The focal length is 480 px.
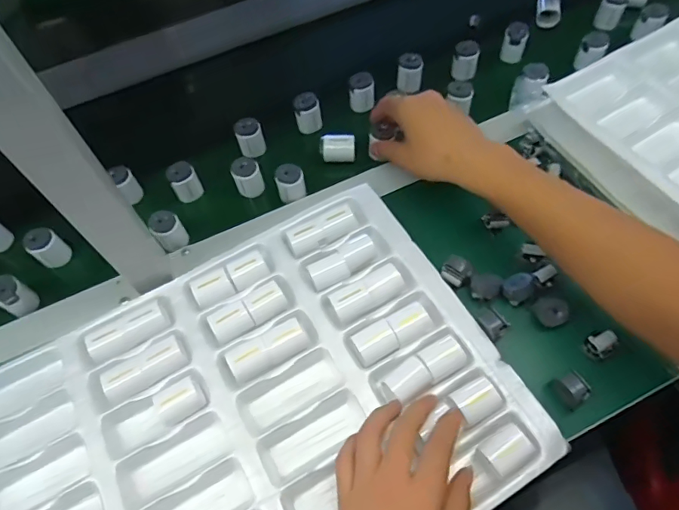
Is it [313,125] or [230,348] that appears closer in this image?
[230,348]

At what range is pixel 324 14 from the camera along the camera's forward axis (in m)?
0.975

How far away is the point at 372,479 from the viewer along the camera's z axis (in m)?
0.348

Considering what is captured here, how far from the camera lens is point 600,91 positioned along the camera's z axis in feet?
1.666

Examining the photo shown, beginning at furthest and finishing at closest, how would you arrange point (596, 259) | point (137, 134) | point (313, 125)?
1. point (137, 134)
2. point (313, 125)
3. point (596, 259)

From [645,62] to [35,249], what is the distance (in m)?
0.681

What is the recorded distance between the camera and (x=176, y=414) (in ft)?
1.340

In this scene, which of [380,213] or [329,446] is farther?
[380,213]

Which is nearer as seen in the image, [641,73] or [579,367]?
[579,367]

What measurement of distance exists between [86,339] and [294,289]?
197 mm

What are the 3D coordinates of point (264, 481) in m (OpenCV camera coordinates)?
(-0.060, 0.182, 0.387)

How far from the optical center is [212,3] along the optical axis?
1145mm

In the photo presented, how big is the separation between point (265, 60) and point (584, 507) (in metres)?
0.963

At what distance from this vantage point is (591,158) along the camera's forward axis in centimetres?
49.0

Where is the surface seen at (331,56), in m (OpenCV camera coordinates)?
(-0.017, -0.420, 1.016)

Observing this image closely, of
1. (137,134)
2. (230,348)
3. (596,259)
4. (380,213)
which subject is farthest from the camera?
(137,134)

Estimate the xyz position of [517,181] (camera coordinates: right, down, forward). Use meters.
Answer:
(0.158, -0.065, 0.428)

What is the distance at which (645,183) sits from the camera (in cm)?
45.0

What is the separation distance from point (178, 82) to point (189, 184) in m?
0.592

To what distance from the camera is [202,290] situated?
463mm

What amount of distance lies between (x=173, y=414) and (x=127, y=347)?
0.273 feet

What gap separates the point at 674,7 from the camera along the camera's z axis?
691mm

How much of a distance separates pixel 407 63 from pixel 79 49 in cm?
84.2
